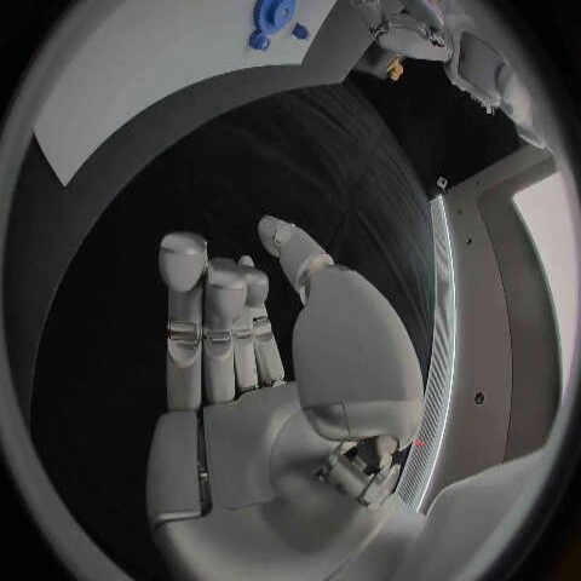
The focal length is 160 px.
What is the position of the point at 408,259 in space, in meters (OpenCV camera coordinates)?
(1.065, -0.218, 1.178)

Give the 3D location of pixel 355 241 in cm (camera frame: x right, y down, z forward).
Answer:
(40.9, -23.4, 89.8)

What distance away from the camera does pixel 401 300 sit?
1059 millimetres

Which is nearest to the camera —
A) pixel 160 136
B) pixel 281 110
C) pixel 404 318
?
pixel 160 136

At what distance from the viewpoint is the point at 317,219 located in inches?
31.28

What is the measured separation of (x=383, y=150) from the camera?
123.9 centimetres

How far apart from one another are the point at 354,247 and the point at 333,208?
0.702 ft

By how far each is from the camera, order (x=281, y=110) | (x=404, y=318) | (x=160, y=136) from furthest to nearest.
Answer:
(x=404, y=318) → (x=281, y=110) → (x=160, y=136)

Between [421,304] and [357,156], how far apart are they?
1198mm

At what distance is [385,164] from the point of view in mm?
1215

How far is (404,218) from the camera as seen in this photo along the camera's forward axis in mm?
1238

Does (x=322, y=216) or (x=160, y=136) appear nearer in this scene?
(x=160, y=136)

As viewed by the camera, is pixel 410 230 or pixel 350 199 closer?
pixel 350 199

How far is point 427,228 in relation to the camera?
5.023 feet

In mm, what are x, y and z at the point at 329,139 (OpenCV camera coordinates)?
(301, -827, 914)

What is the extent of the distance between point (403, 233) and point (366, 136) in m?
0.79

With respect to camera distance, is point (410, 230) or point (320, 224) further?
point (410, 230)

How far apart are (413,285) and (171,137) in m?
1.63

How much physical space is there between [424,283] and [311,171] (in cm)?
141.4

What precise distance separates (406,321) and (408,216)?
0.86 meters

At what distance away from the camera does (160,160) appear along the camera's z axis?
0.496 ft

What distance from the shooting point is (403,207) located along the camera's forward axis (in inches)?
49.42

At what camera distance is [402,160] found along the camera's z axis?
1.45 meters
